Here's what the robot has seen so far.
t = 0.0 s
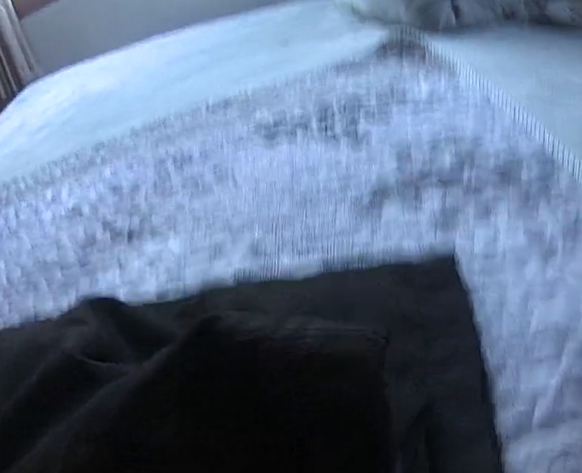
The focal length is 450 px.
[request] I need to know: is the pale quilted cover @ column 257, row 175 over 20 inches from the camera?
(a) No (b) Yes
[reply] (a)
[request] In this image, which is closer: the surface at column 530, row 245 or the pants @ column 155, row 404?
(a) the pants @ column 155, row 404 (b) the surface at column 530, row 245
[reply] (a)
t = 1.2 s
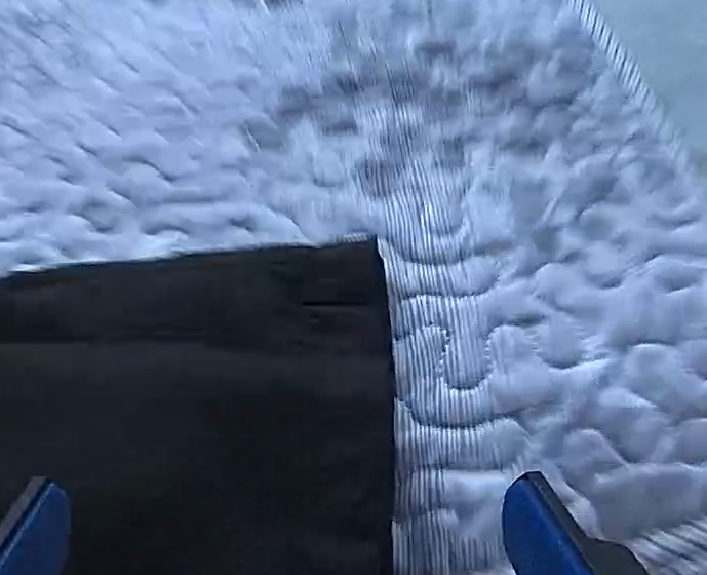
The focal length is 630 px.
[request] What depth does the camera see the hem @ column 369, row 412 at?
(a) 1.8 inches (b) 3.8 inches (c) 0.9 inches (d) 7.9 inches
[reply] (d)
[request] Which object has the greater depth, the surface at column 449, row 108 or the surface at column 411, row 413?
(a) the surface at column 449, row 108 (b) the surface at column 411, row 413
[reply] (a)
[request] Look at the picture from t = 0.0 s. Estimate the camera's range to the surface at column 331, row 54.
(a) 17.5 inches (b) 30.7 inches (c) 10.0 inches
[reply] (b)
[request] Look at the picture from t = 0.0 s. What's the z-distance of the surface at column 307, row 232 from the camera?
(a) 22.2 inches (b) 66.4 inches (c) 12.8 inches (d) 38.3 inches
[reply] (c)
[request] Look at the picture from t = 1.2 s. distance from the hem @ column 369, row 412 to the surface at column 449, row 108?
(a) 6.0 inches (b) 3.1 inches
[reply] (a)
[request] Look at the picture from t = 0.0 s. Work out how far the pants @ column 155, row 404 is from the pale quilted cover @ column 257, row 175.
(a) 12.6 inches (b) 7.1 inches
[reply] (a)
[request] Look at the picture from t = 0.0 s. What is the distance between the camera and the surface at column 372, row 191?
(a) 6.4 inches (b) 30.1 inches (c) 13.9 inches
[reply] (c)
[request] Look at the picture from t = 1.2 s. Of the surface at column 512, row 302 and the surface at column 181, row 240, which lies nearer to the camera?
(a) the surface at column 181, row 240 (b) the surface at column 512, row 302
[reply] (b)
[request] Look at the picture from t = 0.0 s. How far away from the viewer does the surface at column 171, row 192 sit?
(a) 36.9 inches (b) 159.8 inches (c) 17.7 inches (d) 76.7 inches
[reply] (c)
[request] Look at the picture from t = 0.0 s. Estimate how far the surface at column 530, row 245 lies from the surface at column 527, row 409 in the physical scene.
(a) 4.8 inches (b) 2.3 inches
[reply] (a)
